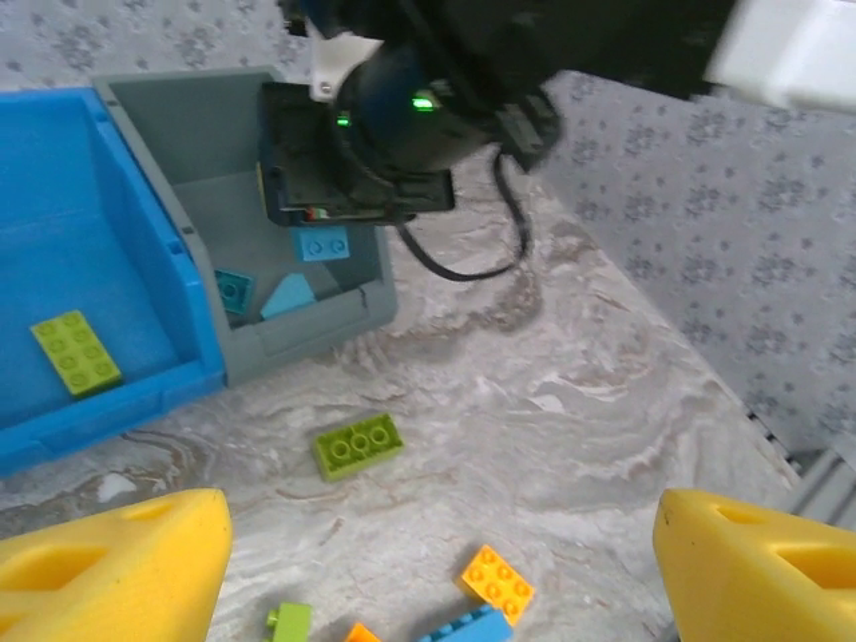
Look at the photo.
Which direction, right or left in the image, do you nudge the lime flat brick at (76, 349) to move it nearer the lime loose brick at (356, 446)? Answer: right
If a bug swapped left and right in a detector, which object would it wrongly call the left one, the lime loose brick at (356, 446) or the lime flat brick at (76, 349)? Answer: the lime loose brick
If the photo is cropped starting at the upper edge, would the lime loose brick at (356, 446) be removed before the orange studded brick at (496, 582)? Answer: yes
